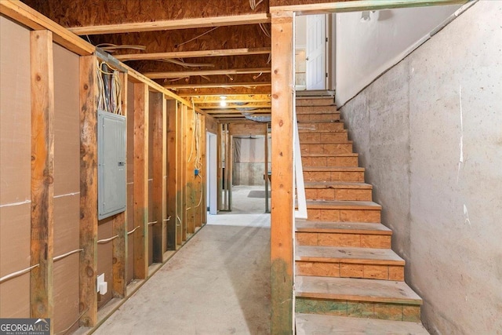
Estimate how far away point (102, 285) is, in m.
2.107
